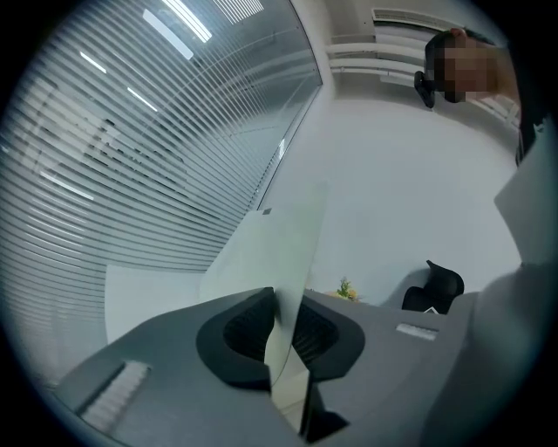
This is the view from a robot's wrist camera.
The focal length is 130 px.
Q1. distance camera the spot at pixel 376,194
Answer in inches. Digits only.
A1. 27.4

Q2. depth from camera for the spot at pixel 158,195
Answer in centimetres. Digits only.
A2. 29.3

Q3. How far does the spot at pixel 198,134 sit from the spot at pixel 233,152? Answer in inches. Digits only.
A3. 6.1

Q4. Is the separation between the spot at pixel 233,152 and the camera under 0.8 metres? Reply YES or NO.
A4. YES

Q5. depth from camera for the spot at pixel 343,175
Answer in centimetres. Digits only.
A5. 82.0

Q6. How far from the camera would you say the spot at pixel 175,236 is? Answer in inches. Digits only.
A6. 14.4

